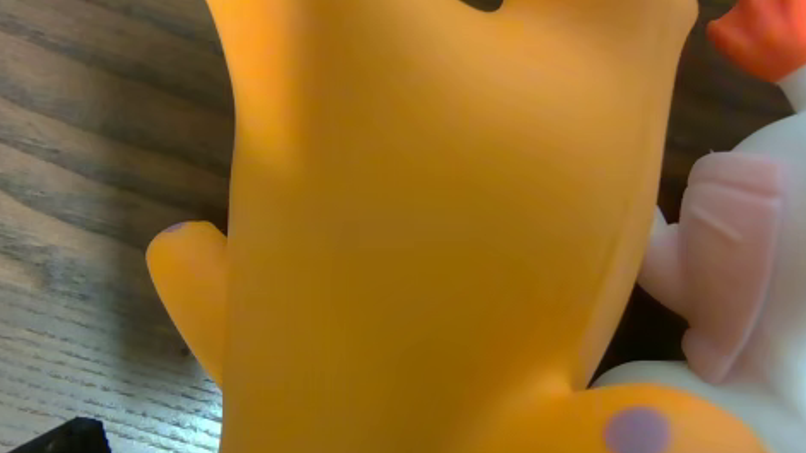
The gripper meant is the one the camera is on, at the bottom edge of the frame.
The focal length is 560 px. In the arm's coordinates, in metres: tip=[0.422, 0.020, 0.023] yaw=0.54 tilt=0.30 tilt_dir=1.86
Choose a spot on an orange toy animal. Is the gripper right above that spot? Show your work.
Orange toy animal: at (396, 313)
Going straight down, the gripper lands at: (358, 450)
Error right in the image: about 0.004 m
Error up in the image: about 0.029 m
Image right, in the arm's axes = (cos(yaw), sin(yaw)) = (cos(0.54), sin(0.54)) = (0.858, 0.514)
Image up, in the arm's axes = (-sin(yaw), cos(yaw)) = (-0.514, 0.858)
Move = error right * image right + error up * image up = 0.004 * (0.858, 0.514) + 0.029 * (-0.514, 0.858) = (-0.011, 0.027) m
New position = tip + move = (0.422, 0.020) + (-0.011, 0.027) = (0.411, 0.047) m
Distance to move = sqrt((-0.011)^2 + 0.027^2) = 0.029 m
Lined up (within 0.02 m)? 0.029 >= 0.02, so no
